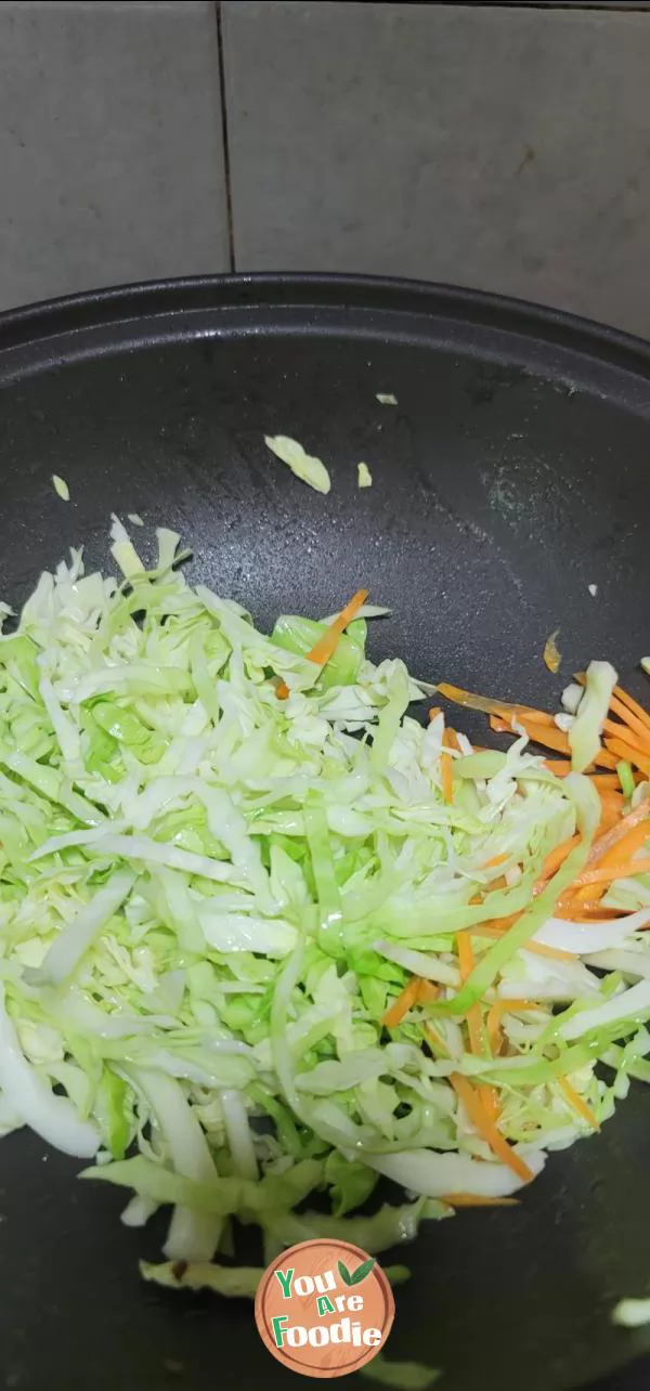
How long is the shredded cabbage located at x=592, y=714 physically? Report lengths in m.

approx. 0.045 m

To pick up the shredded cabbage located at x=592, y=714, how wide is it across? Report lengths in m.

approx. 0.012 m

